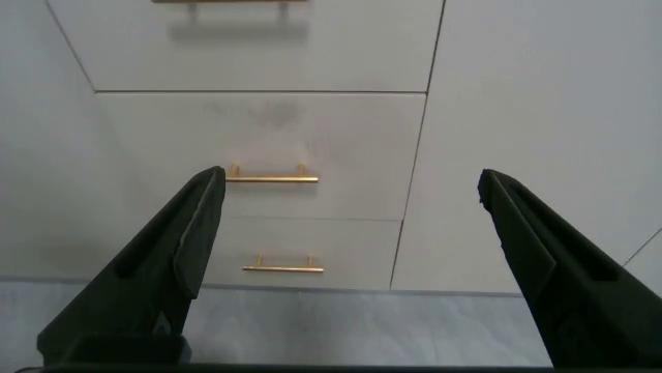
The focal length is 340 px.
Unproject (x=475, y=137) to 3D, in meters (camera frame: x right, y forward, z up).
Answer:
(0.205, 0.474, 0.067)

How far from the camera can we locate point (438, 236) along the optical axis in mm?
633

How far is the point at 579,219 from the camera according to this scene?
0.593 meters

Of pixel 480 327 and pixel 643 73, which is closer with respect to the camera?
pixel 643 73

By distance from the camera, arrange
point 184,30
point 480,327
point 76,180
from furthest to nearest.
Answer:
point 480,327 → point 76,180 → point 184,30

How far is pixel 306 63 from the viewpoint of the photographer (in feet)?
1.304

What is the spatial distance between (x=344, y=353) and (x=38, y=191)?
64.4 cm

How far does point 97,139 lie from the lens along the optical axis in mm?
476

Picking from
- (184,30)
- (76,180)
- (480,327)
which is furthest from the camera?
(480,327)

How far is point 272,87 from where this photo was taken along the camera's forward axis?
1.370 feet

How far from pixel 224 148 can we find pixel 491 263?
0.551 meters

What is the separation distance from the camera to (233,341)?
0.736m

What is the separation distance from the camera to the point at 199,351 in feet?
2.364

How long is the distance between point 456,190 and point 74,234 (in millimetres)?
718

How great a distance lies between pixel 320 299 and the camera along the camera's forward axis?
2.630 ft

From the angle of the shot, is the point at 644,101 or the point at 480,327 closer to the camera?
the point at 644,101

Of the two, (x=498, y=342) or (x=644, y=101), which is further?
(x=498, y=342)

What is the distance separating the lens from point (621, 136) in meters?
0.469

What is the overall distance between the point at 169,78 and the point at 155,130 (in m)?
0.088

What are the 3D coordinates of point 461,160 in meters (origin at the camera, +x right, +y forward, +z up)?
(0.197, 0.502, 0.037)

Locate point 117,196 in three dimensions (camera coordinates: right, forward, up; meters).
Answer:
(-0.355, 0.563, -0.019)

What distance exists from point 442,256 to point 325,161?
13.36 inches

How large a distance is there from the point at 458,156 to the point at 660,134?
0.889 feet
